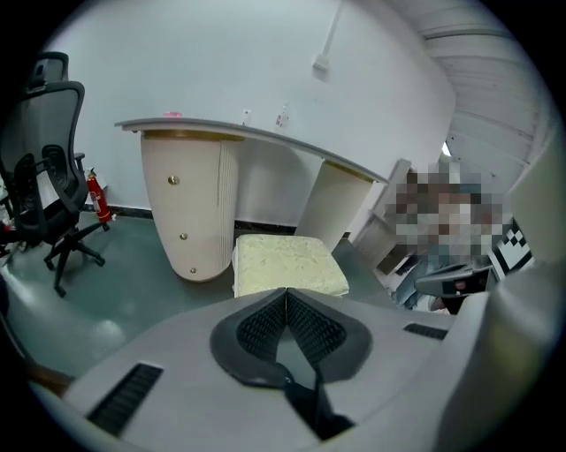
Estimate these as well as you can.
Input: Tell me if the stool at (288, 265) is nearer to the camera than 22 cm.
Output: no
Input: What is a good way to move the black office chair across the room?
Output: Hold the backrest and roll it gently.
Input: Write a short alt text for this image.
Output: Fisheye view from a gripper facing a curved desk in a white-walled room.
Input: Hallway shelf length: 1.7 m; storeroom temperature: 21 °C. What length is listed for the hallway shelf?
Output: 1.7 m
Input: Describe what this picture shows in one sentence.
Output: A wide-angle view over a dark two-jawed gripper shows a room with a curved desk against a white wall, a pale yellow padded block in front of it, a black mesh office chair on the left, and a pixelated area on the right.
